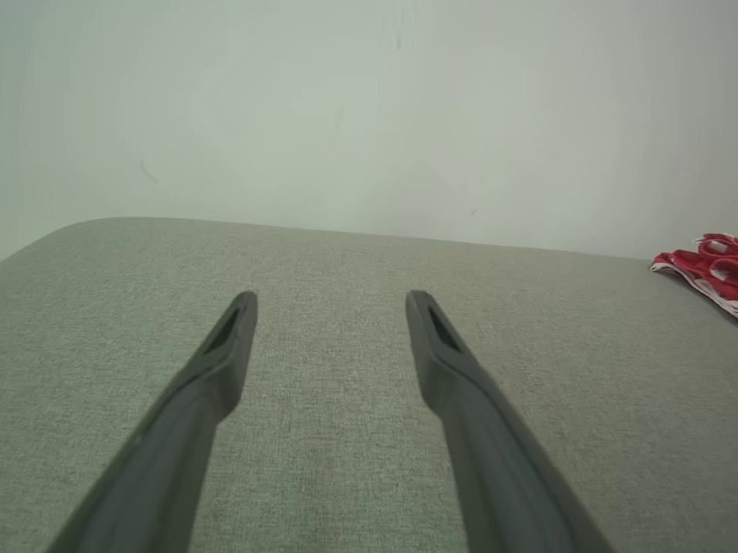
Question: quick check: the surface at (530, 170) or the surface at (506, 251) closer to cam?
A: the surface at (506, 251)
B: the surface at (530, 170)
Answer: A: the surface at (506, 251)

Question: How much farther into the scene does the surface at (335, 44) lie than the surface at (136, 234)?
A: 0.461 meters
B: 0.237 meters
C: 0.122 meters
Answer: C: 0.122 meters

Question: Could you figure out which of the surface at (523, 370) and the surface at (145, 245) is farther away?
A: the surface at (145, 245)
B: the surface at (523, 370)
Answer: A: the surface at (145, 245)

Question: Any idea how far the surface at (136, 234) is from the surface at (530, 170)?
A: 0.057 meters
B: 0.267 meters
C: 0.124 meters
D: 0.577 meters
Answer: D: 0.577 meters

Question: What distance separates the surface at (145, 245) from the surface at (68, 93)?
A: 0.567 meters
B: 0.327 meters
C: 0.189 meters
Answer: B: 0.327 meters

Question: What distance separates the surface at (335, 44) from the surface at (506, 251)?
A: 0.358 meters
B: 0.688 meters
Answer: A: 0.358 meters

